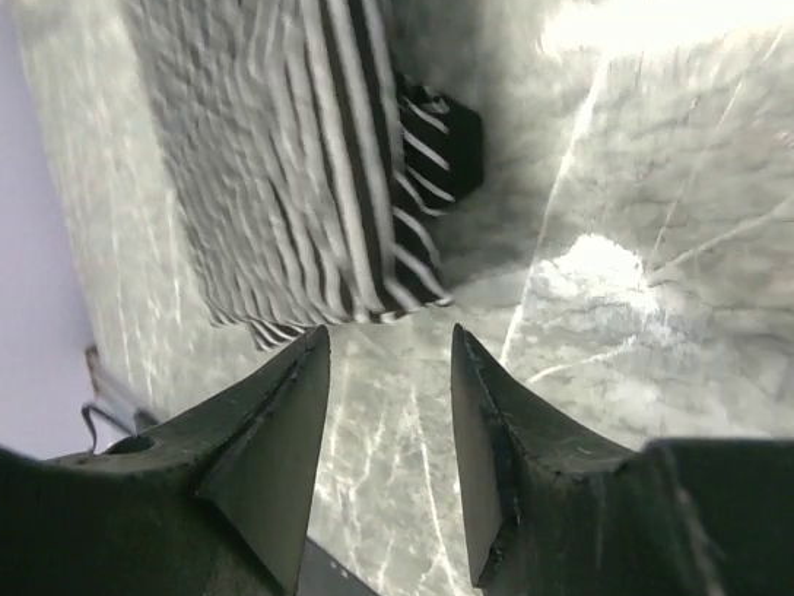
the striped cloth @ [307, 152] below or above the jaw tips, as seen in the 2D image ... Above
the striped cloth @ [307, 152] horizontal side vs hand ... Left
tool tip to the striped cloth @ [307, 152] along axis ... 6.1 cm
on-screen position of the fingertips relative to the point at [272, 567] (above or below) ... Above
